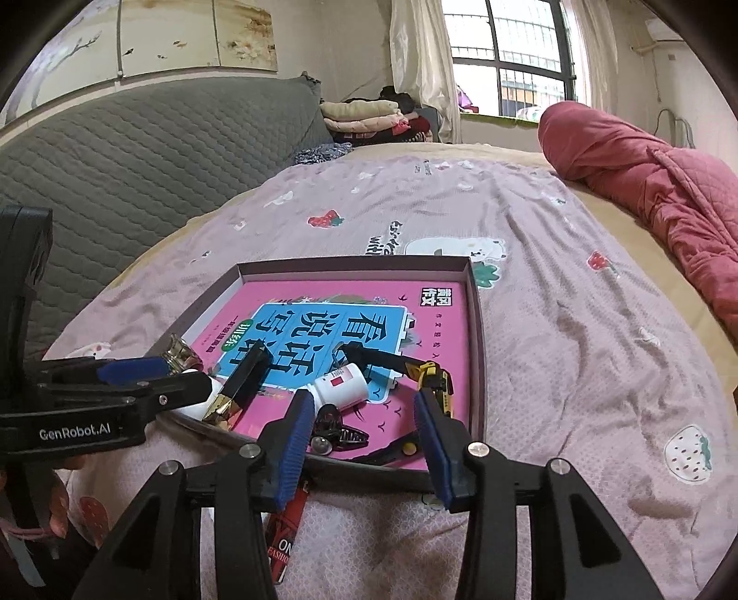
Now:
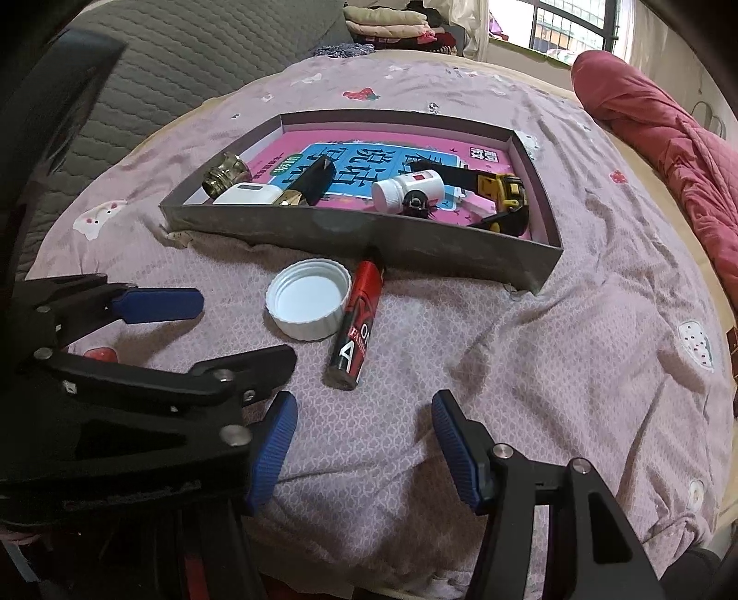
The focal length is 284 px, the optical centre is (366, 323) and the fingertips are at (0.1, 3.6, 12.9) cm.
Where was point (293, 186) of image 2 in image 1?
[225, 388]
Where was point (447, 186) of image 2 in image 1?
[380, 370]
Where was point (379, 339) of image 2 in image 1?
[302, 546]
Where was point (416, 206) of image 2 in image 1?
[327, 427]
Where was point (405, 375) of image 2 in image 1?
[320, 580]
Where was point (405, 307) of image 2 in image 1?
[328, 516]
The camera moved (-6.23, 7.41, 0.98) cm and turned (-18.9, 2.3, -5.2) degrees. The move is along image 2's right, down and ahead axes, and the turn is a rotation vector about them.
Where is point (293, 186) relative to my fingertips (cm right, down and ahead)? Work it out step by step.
In image 1: (225, 388)
Lens distortion: too large to triangulate
Estimated depth ≈ 18.2 cm
Right of the camera ≈ -5.2 cm
Down from the camera ≈ -9.8 cm
Offset = (right, down, depth) - fingertips = (-5.2, -9.8, 18.2) - (0.1, 3.6, 12.9) = (-5.3, -13.4, 5.3) cm
Between the fingers? no
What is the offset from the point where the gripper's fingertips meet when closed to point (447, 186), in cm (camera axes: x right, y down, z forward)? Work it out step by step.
In image 1: (380, 370)
Lens distortion: too large to triangulate
Estimated depth ≈ 21.2 cm
Right of the camera ≈ 6.8 cm
Down from the camera ≈ -11.5 cm
Offset = (right, down, depth) - fingertips = (6.8, -11.5, 21.2) - (0.1, 3.6, 12.9) = (6.7, -15.1, 8.3) cm
Between the fingers? no
